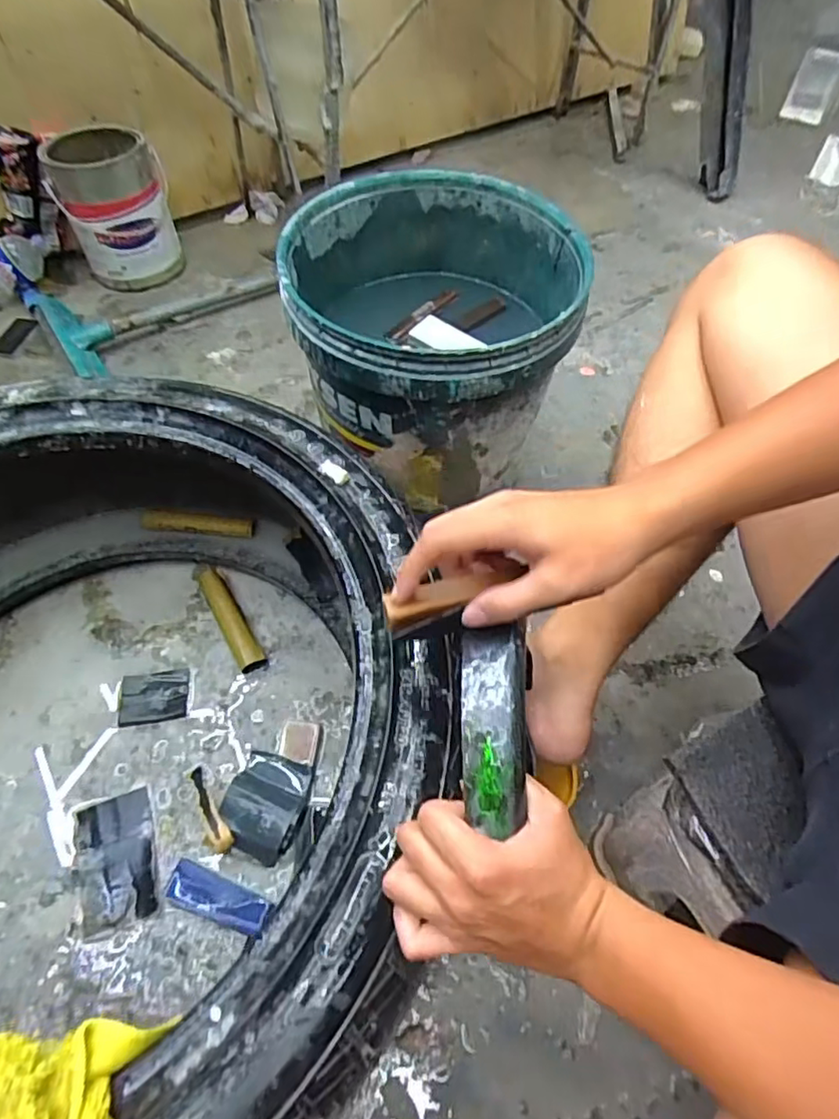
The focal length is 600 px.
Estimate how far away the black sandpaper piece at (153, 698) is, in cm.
66.3
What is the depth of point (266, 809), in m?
0.576
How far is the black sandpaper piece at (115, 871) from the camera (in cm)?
57.2
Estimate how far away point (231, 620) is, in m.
0.696
